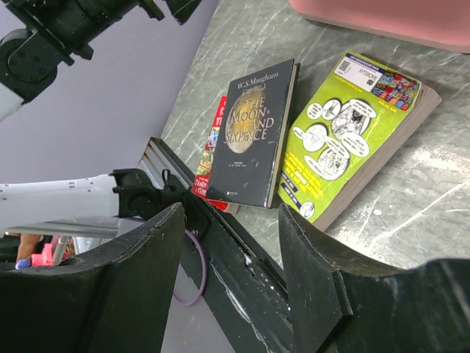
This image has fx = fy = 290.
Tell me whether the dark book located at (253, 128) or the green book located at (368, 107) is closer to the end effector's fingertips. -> The green book
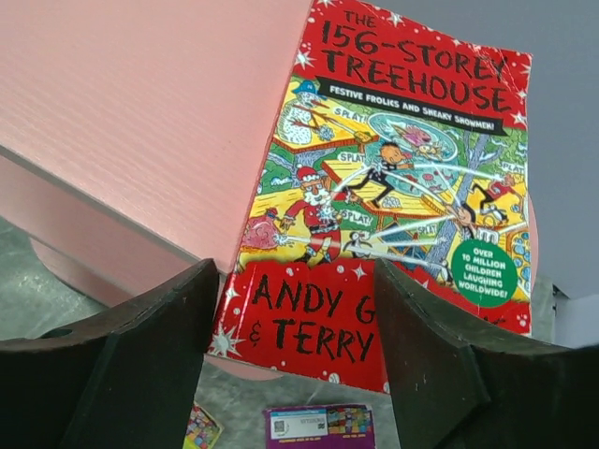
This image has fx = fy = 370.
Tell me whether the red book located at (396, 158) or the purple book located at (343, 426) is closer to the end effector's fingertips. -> The red book
